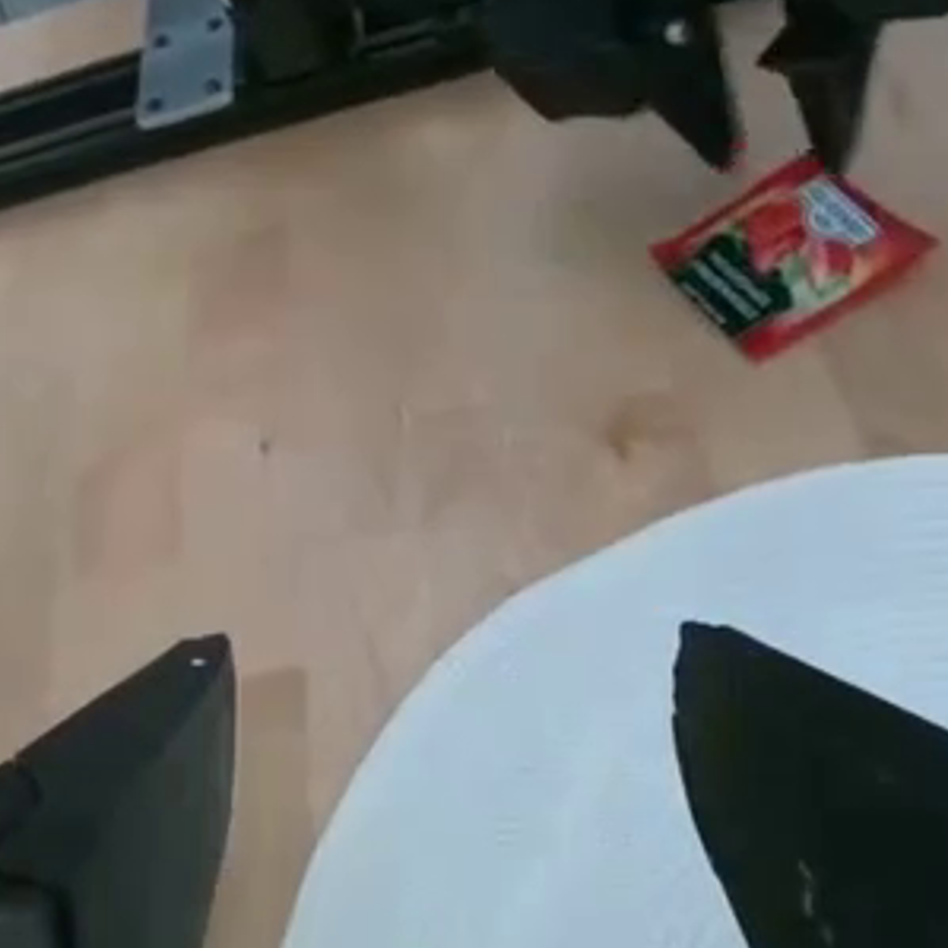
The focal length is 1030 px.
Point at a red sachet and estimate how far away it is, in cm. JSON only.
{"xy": [791, 252], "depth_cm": 36.0}
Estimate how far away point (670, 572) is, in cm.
31.1
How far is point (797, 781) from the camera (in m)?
0.080
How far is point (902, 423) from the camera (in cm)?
31.8
